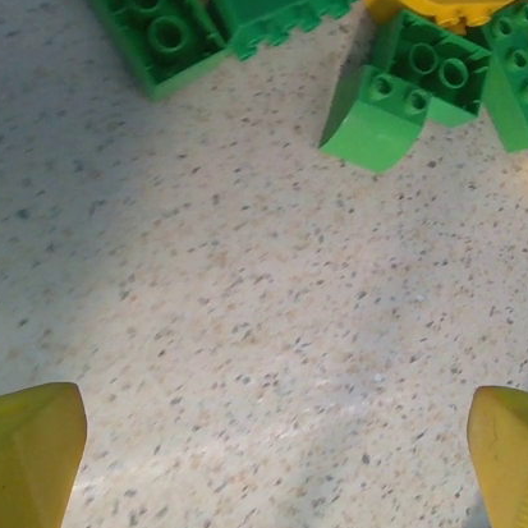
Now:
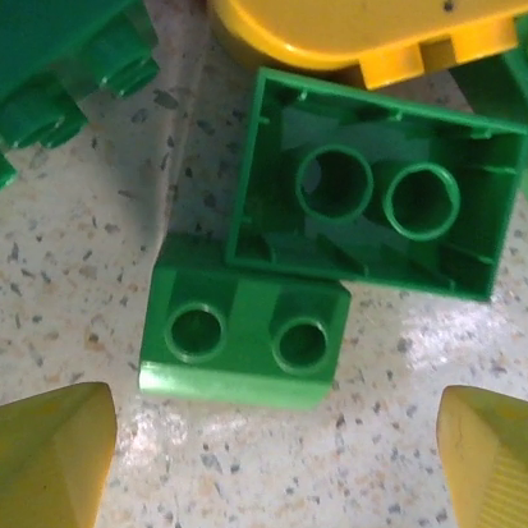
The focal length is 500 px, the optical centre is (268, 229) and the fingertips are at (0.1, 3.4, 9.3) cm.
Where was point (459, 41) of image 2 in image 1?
[470, 14]
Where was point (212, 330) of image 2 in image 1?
[387, 88]
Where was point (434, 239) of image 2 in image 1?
[457, 89]
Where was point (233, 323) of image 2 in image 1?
[394, 88]
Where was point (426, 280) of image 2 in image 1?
[452, 107]
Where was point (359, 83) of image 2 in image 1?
[434, 21]
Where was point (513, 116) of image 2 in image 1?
[487, 48]
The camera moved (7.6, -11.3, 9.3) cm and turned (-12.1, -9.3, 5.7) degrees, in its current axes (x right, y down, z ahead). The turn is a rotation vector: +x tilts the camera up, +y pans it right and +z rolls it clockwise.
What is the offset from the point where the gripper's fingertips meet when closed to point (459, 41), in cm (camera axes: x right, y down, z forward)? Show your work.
Same point in image 1: (470, 14)
Lens distortion: small
Corrected for the turn = (470, 14) rotated by (12.1, 9.3, -5.7) degrees = (575, -183)
Shift in y = -183 - 41 = -224 px
Pixels from centre = -183 - 229 = -412 px
Depth = (focal length · move down - pixels from centre · move ahead) / shift = (500 · (-11.3) - (-412) · 9.3) / (-224) = (-5650 - (-3831.6)) / (-224) = -1818.4 / (-224) = 8.1 cm
Right of the camera = (x - centre x) · depth / focal length = (459 - 268) · 8.1 / 500 = 3.1 cm
Down from the camera = (y - centre y) · depth / focal length = (41 - 229) · 8.1 / 500 = -3.0 cm
From the fingertips = (right, down, depth) - fingertips = (3.1, -3.0, 8.1) - (0.1, 3.4, 9.3) = (3.0, -6.4, -1.2) cm
Between the fingers? no
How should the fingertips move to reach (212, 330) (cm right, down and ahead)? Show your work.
Same point in image 1: (387, 88)
Lens distortion: small
Corrected for the turn = (387, 88) rotated by (12.1, 9.3, -5.7) degrees = (470, -65)
Shift in y = -65 - 330 = -395 px
Pixels from centre = -65 - 229 = -294 px
Depth = (focal length · move down - pixels from centre · move ahead) / shift = (500 · (-11.3) - (-294) · 9.3) / (-395) = (-5650 - (-2734.2)) / (-395) = -2915.8 / (-395) = 7.4 cm
Right of the camera = (x - centre x) · depth / focal length = (212 - 268) · 7.4 / 500 = -0.8 cm
Down from the camera = (y - centre y) · depth / focal length = (330 - 229) · 7.4 / 500 = 1.5 cm
From the fingertips = (right, down, depth) - fingertips = (-0.8, 1.5, 7.4) - (0.1, 3.4, 9.3) = (-0.9, -1.9, -1.9) cm
Between the fingers? no
